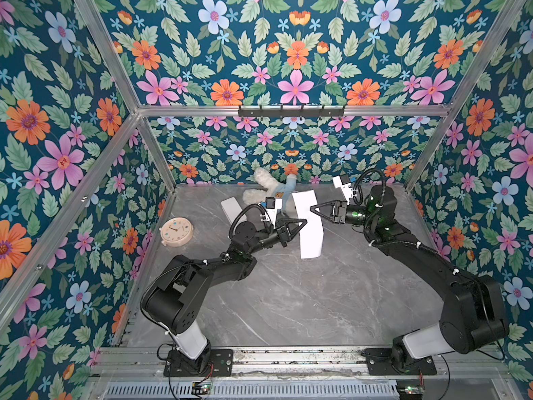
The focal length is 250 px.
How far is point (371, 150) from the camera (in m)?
1.120
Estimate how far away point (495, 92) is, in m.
0.772
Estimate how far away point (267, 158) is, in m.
1.144
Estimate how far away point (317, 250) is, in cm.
77.4
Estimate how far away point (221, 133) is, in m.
1.038
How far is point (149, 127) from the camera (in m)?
1.013
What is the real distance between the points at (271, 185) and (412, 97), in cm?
63.8
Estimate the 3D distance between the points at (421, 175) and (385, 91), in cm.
47.8
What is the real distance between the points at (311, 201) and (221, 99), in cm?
52.5
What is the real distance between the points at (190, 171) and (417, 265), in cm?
102.8
